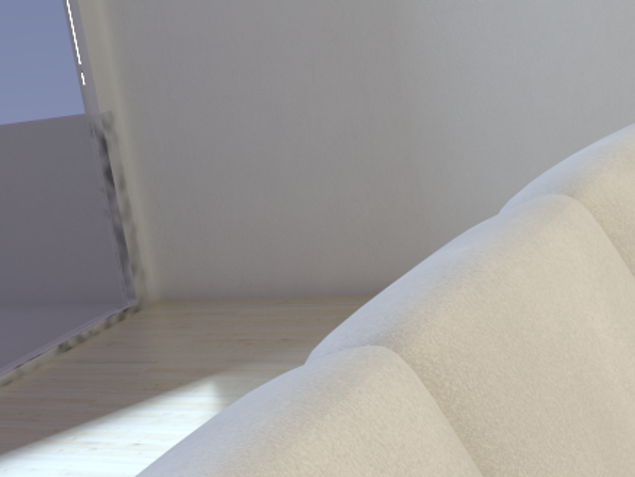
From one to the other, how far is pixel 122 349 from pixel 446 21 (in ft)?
5.08

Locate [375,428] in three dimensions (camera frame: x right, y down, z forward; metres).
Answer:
(0.04, 0.15, 1.00)

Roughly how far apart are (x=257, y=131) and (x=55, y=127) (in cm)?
73

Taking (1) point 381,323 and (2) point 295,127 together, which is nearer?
(1) point 381,323

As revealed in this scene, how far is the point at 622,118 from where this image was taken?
13.5 feet

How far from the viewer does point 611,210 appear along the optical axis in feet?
5.51

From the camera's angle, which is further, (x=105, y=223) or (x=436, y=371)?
(x=105, y=223)

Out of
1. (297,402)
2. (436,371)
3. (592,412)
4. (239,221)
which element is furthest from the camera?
(239,221)

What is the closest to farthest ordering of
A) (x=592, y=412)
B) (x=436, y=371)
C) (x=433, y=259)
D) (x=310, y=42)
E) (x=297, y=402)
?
1. (x=297, y=402)
2. (x=436, y=371)
3. (x=592, y=412)
4. (x=433, y=259)
5. (x=310, y=42)

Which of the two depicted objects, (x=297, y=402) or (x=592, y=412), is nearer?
(x=297, y=402)

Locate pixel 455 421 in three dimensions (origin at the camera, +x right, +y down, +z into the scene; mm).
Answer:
(122, 163, 1164)

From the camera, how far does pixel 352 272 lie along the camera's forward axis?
4657mm

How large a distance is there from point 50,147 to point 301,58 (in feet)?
3.10

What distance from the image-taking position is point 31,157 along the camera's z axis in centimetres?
447

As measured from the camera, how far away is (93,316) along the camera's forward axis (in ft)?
15.6

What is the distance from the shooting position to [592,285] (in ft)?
4.75

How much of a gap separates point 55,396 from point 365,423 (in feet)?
10.4

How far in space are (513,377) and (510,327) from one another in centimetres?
6

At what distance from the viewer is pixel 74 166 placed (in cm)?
469

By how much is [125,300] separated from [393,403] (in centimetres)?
397

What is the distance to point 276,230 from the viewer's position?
4748 millimetres

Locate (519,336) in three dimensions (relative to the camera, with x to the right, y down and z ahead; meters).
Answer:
(0.19, 0.10, 1.26)

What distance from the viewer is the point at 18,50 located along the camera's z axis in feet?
14.6
